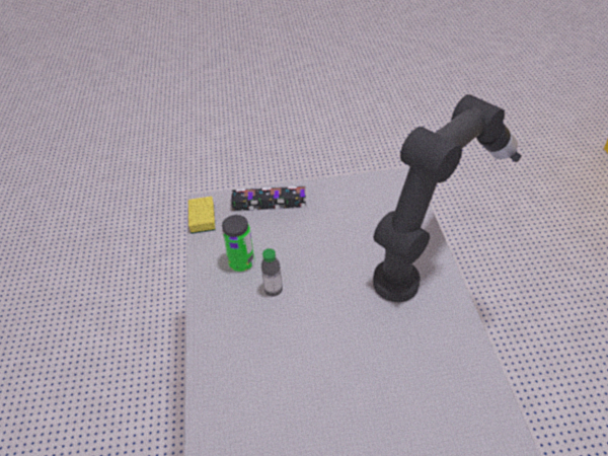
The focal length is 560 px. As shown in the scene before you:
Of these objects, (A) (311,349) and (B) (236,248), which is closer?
(A) (311,349)

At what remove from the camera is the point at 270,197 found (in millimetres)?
1492

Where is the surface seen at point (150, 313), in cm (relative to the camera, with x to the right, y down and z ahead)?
(-59.7, 33.2, 218.6)

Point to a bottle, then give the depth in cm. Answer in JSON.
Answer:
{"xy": [271, 273], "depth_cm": 125.3}

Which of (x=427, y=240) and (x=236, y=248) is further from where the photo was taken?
(x=236, y=248)

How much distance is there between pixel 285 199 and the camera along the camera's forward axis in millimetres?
1486

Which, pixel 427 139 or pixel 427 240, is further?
pixel 427 240

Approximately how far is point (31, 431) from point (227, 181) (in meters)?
1.32

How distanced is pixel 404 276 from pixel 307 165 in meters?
1.56

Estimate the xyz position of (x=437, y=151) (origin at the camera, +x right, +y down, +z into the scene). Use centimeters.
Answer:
(25.1, -14.4, 104.8)

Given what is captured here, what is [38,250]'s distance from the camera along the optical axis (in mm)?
2434

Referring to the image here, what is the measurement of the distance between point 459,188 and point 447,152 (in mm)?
1615

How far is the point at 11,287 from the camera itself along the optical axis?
7.553ft

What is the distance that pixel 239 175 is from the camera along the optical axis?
2.72 m

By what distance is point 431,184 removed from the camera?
3.613ft

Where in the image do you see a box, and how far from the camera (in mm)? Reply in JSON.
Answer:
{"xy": [269, 199], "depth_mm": 1487}

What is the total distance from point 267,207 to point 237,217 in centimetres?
21.4

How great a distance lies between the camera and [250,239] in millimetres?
1318

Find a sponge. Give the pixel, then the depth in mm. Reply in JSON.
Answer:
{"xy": [201, 215], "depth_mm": 1462}

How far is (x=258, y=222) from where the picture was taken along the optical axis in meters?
1.48

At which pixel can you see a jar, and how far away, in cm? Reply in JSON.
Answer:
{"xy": [238, 242], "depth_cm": 128.9}
